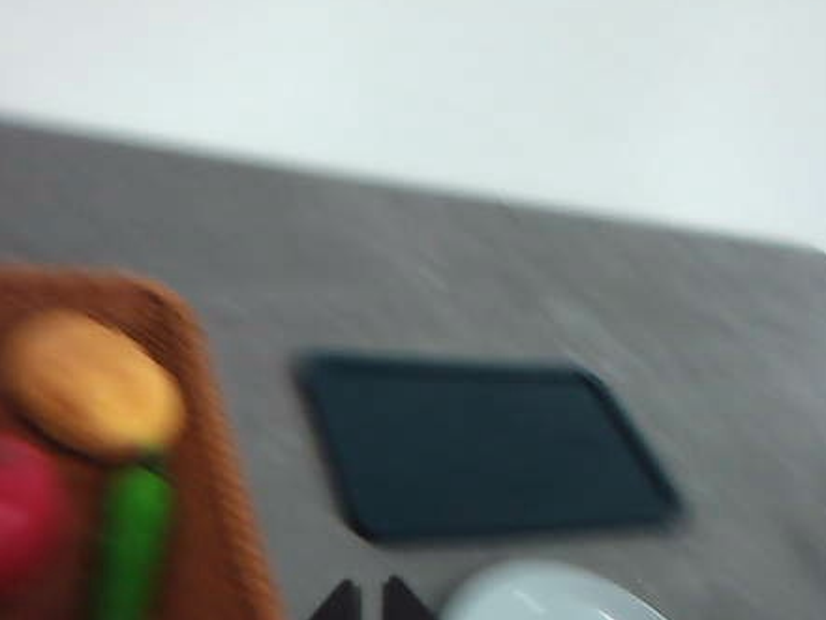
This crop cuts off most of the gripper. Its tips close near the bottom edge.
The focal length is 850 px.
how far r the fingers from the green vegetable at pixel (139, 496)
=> 30.2 cm
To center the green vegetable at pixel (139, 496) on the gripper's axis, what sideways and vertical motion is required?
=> left by 11.1 cm, down by 11.4 cm
